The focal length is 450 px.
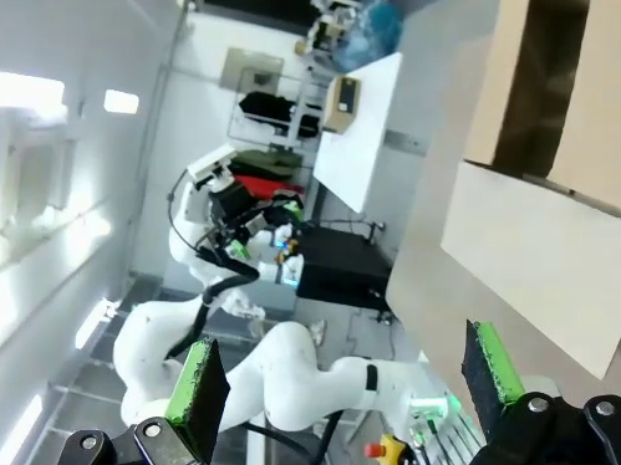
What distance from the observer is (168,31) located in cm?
485.8

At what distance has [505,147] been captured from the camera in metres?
0.582

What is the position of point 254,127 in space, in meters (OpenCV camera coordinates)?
(-0.660, -1.232, 5.232)

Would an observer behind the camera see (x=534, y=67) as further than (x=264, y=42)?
No

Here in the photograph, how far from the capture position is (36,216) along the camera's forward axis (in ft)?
9.122

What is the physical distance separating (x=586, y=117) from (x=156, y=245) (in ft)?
18.337

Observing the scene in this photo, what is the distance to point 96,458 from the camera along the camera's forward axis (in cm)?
8.9

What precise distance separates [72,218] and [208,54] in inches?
108.36

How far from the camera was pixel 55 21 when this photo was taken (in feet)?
7.934

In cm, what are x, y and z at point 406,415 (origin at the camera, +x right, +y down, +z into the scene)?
(19.6, 37.9, 87.6)

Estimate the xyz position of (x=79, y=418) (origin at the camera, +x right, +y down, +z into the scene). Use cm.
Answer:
(-197.7, 157.1, 331.4)

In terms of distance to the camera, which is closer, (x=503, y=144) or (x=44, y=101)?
(x=503, y=144)

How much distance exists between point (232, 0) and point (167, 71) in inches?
46.33

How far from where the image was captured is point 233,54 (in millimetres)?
5152

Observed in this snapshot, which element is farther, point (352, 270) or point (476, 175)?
point (352, 270)

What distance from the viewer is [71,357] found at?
12.497 ft

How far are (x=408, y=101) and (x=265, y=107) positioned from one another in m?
1.960

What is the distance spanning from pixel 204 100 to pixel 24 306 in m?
3.326

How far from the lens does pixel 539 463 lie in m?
0.087

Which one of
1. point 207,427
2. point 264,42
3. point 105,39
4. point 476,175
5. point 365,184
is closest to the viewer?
point 207,427

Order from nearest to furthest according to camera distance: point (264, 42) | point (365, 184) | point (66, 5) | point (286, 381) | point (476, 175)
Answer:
point (476, 175)
point (286, 381)
point (365, 184)
point (66, 5)
point (264, 42)

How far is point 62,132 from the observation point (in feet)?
9.684

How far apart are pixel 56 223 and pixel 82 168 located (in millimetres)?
576
